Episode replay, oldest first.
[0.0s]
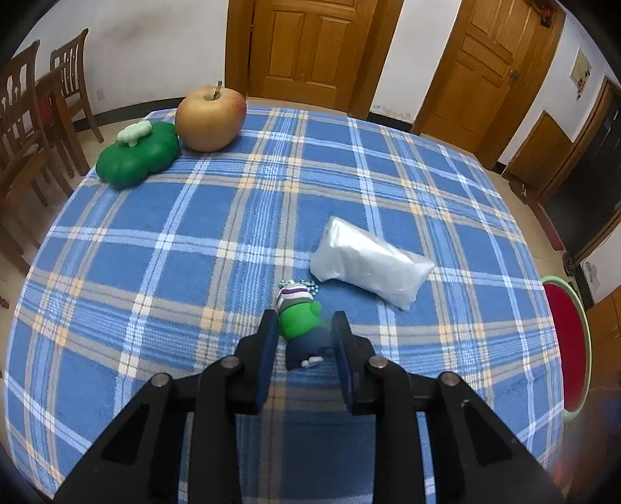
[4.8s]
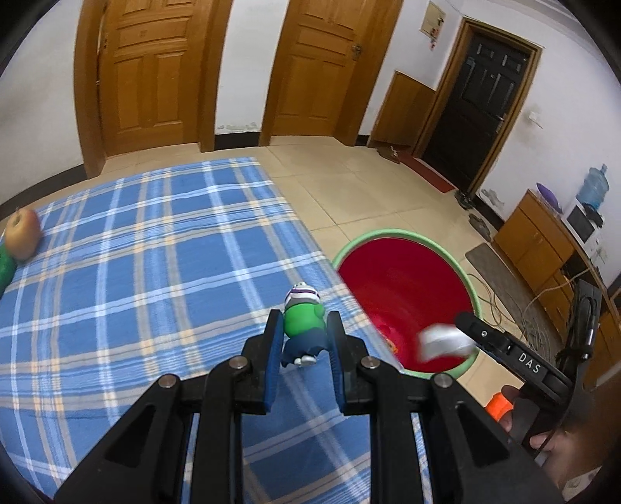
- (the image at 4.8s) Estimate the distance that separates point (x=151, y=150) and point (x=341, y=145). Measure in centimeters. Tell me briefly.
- Approximately 167.1 centimetres.
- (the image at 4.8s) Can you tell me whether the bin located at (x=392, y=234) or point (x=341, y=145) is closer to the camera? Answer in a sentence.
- I'd say the bin located at (x=392, y=234).
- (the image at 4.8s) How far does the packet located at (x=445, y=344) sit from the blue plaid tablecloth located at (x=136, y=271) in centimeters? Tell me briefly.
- Around 31.7 centimetres.
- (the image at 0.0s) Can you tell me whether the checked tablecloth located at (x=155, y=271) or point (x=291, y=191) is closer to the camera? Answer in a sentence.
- I'd say the checked tablecloth located at (x=155, y=271).
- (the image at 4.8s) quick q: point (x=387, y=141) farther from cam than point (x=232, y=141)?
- Yes.
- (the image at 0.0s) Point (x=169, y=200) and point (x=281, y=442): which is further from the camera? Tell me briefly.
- Looks like point (x=169, y=200).
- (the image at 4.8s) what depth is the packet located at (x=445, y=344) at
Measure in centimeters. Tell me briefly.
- Estimated at 19.9 centimetres.
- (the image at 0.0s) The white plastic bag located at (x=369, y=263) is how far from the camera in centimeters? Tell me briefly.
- 12.6 centimetres.
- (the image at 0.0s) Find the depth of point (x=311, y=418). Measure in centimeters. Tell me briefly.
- Maybe 10.0 centimetres.
